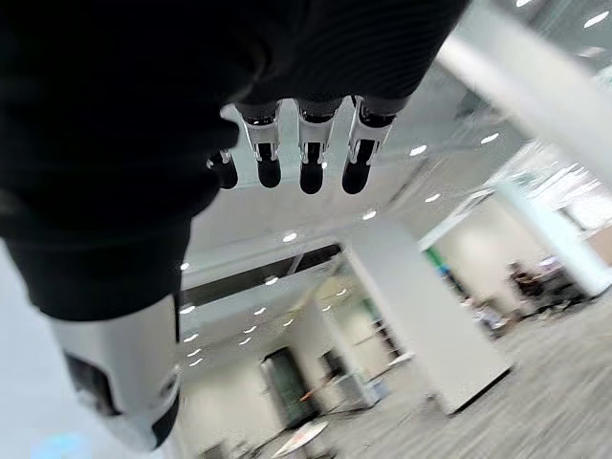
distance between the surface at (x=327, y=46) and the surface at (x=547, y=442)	2.322 m
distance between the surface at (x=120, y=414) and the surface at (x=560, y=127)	2.255 m
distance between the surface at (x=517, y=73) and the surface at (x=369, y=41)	2.199 m
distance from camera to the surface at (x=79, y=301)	0.063 m
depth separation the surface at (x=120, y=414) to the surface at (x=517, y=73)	1.565 m
